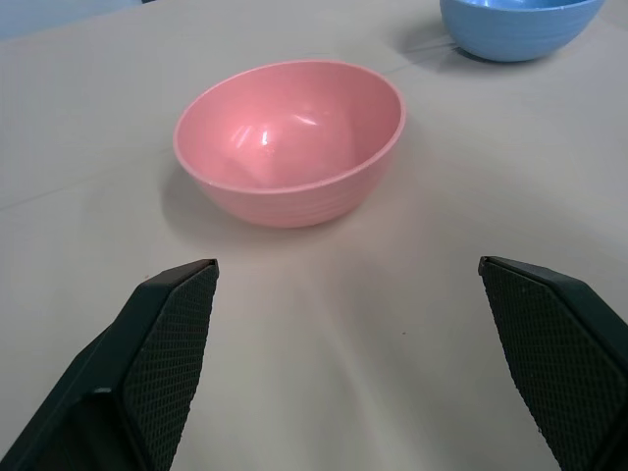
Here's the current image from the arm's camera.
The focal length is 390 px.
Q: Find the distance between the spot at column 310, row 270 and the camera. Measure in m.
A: 0.230 m
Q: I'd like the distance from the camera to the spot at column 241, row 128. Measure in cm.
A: 28.5 cm
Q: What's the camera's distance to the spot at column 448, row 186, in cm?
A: 26.1 cm
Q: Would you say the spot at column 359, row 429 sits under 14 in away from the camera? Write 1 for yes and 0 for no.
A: 1
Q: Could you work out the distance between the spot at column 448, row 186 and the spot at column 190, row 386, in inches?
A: 8.9 in
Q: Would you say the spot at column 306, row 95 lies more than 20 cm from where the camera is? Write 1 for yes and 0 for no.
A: 1
